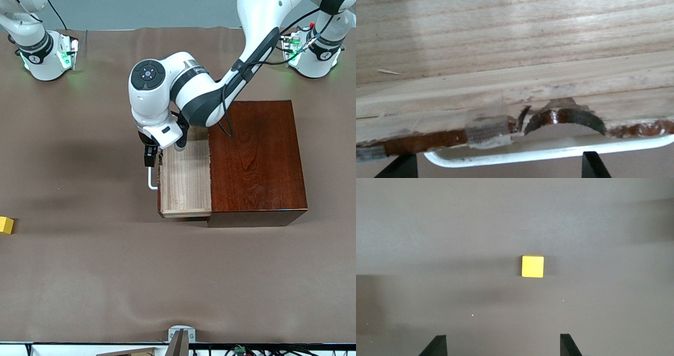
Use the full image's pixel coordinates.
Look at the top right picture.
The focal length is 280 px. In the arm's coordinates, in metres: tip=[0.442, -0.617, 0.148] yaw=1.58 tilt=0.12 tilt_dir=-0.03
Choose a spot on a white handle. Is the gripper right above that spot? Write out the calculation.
White handle: at (551, 147)
Spot straight below the gripper: (500, 156)
Error right in the picture ≈ 0.032 m
Error up in the picture ≈ 0.003 m
Picture right, in the arm's axes = (cos(yaw), sin(yaw)) = (cos(1.58), sin(1.58)) = (-0.009, 1.000)
Picture up, in the arm's axes = (-sin(yaw), cos(yaw)) = (-1.000, -0.009)
Move = error right × picture right + error up × picture up = 0.032 × (-0.009, 1.000) + 0.003 × (-1.000, -0.009) = (-0.003, 0.032) m
Target = tip + move = (0.442, -0.617) + (-0.003, 0.032) = (0.439, -0.585) m
Distance to move = √((-0.003)² + 0.032²) = 0.032 m
Lined up (within 0.02 m)? 0.032 ≥ 0.02, so no
